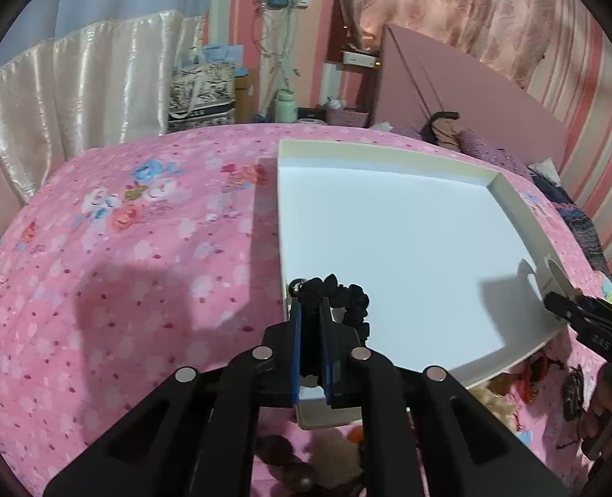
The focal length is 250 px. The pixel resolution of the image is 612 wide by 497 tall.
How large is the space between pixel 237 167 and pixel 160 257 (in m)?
0.13

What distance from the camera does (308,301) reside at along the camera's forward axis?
0.12m

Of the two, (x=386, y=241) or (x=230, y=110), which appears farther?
(x=230, y=110)

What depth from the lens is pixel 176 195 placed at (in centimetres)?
20.3

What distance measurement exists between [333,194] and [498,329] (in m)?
0.20

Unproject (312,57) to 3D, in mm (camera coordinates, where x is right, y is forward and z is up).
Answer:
(28, 836, 834)

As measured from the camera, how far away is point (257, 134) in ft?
0.93

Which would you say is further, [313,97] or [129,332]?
[313,97]

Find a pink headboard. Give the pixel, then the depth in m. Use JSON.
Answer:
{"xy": [464, 84], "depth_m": 0.830}

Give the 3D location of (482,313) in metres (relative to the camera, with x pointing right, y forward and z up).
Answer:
(0.148, 0.164, -0.055)

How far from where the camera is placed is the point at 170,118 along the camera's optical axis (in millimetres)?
553

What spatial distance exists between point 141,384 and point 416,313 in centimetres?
18.8

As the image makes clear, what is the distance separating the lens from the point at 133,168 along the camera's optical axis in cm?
21.8

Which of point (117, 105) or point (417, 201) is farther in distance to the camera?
point (117, 105)

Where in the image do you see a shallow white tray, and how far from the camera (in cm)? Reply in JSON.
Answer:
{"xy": [384, 162], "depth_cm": 25.5}

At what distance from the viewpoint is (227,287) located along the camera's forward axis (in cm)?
15.7

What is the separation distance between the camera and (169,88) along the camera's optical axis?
0.44 metres

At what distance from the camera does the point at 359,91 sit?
0.98m

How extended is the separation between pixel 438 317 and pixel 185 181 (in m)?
0.25

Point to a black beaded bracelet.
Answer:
(345, 297)
